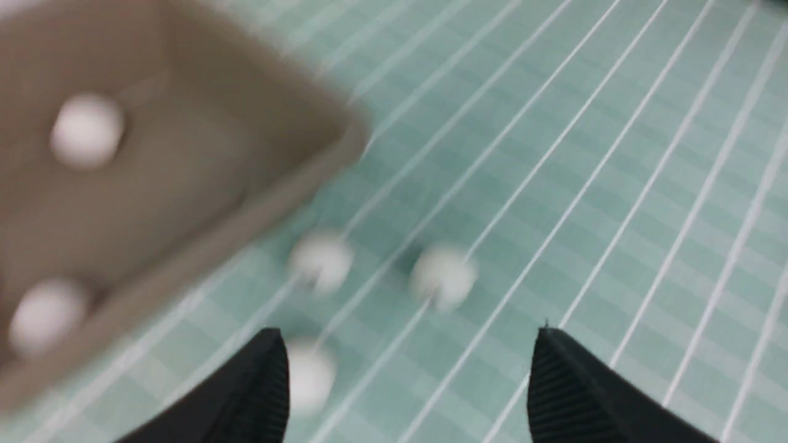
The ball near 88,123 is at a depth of 15 inches.
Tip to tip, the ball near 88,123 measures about 2 inches.
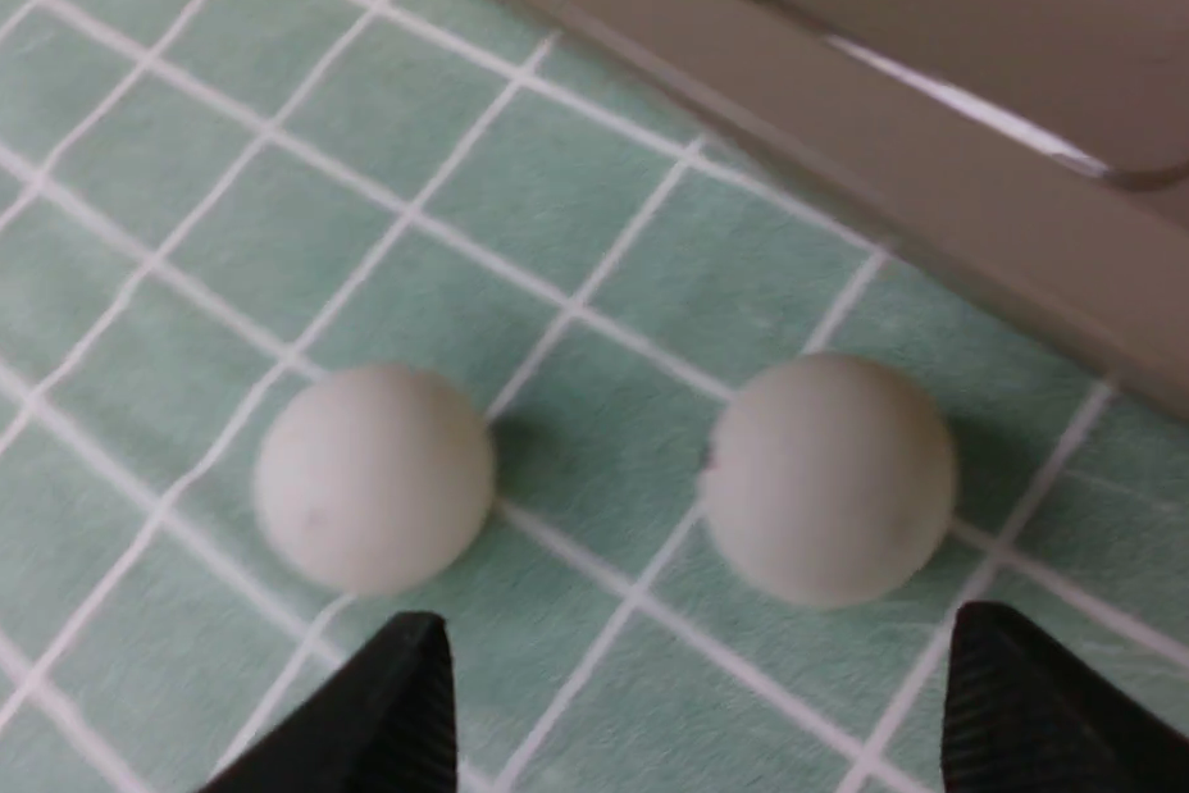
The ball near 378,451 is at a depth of 8 inches.
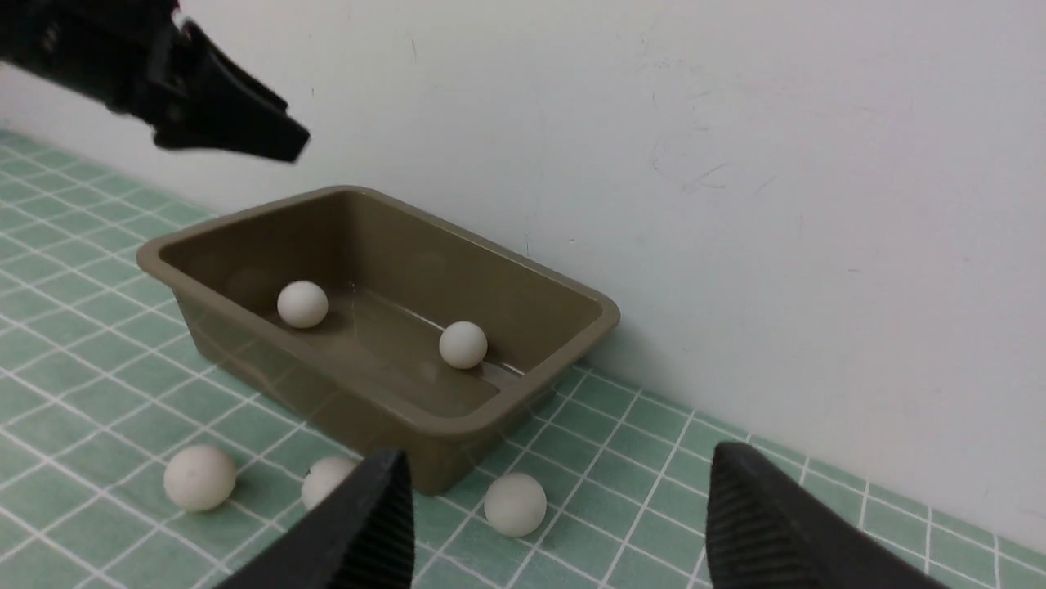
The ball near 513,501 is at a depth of 16 inches.
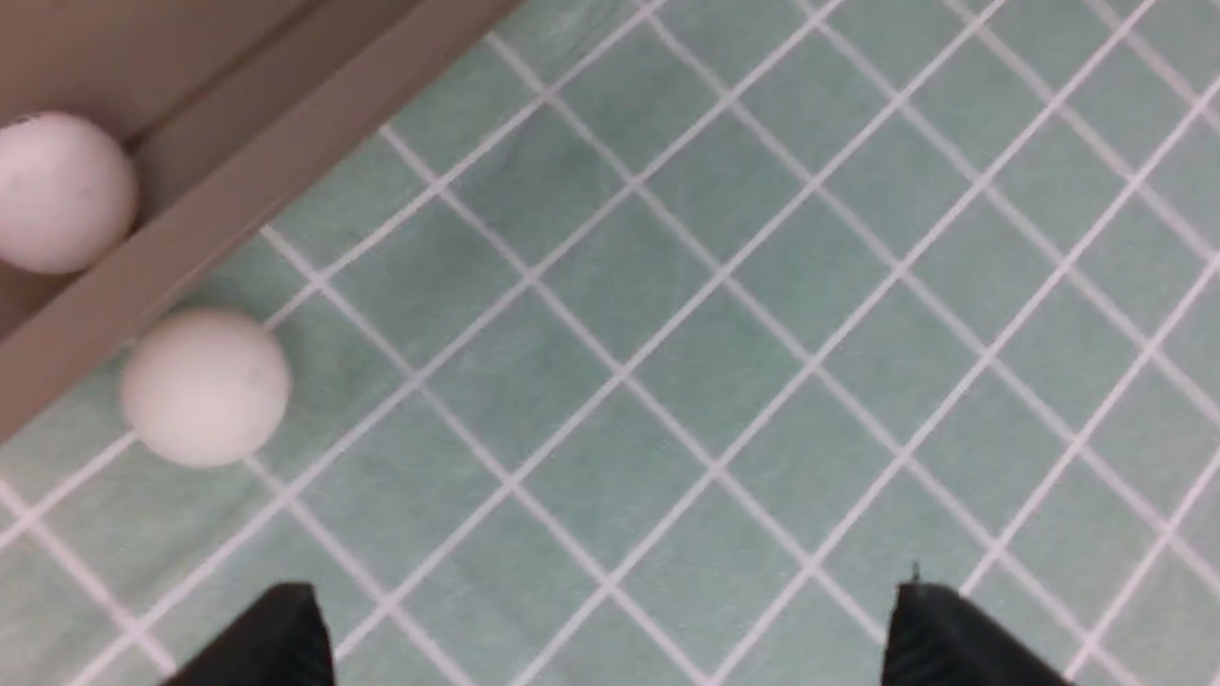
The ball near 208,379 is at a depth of 11 inches.
